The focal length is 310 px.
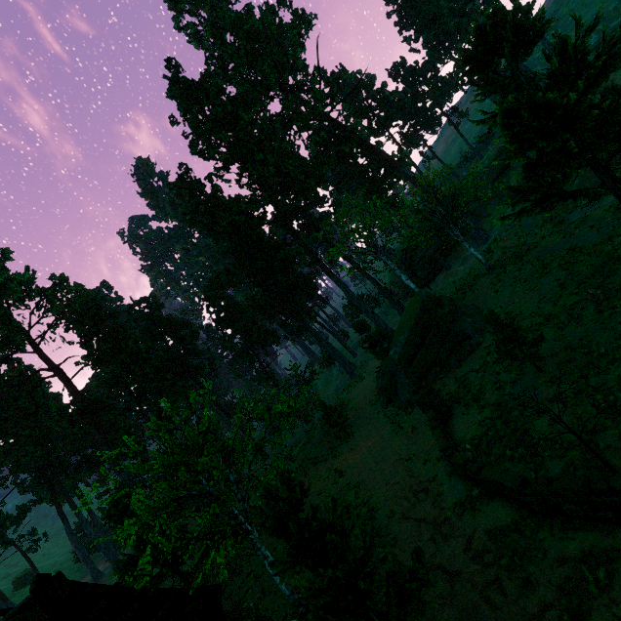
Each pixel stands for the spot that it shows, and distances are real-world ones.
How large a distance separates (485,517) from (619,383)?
648cm

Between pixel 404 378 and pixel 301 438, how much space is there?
18959 mm

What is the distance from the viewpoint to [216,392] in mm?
65631

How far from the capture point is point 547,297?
61.8ft

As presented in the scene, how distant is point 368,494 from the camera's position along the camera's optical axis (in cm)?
1683

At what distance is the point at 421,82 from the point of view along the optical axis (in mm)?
54600

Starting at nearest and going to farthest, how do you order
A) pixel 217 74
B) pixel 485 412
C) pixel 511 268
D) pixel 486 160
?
pixel 485 412 → pixel 511 268 → pixel 217 74 → pixel 486 160

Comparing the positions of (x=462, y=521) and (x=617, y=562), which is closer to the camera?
(x=617, y=562)

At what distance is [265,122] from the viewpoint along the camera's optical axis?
41.7 m

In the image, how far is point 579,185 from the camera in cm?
3014

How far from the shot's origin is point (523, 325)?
1887cm

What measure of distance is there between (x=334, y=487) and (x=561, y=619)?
14836 mm

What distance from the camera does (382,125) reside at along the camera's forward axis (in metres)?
55.9

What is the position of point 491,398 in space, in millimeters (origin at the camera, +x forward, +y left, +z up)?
(15565, -9055, -4419)

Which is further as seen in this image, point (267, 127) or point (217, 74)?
point (217, 74)

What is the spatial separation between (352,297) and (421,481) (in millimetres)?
25264

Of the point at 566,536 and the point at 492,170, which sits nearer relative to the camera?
the point at 566,536

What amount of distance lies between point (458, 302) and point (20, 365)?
51.4 meters

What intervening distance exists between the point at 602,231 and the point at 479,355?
1090cm

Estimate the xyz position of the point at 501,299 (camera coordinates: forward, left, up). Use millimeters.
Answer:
(22043, -13513, 785)

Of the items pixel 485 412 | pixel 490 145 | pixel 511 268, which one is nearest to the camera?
pixel 485 412

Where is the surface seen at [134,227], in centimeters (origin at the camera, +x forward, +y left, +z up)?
(7793, 4380, 2050)

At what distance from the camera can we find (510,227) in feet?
110
